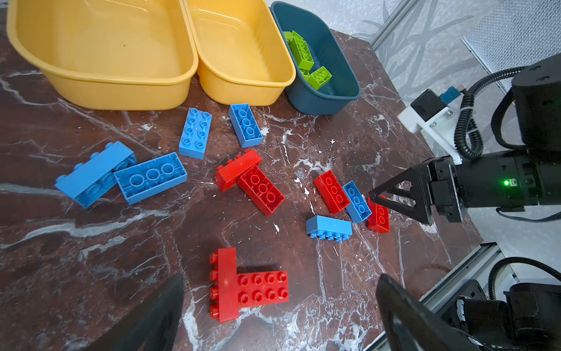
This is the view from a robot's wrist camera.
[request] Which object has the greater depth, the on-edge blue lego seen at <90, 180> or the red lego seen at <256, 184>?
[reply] The red lego is more distant.
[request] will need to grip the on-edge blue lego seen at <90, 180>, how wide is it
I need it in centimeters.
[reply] That'd be about 3.4 cm.
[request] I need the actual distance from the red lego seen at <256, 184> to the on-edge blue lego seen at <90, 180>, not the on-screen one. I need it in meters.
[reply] That's roughly 0.172 m.
